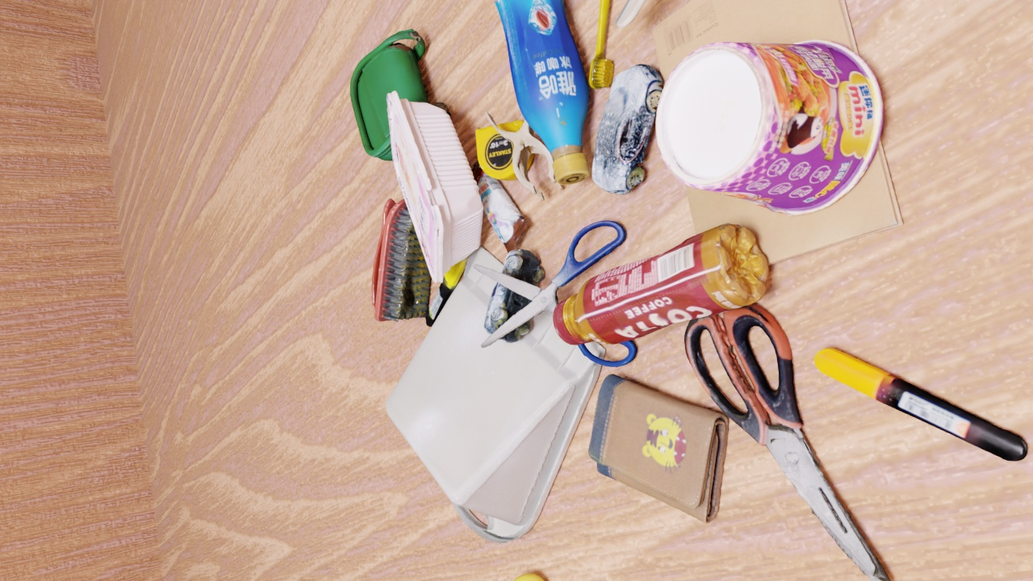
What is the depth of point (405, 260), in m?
0.852
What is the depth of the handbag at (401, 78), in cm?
86.7
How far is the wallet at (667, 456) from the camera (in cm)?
59.4
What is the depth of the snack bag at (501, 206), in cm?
75.3
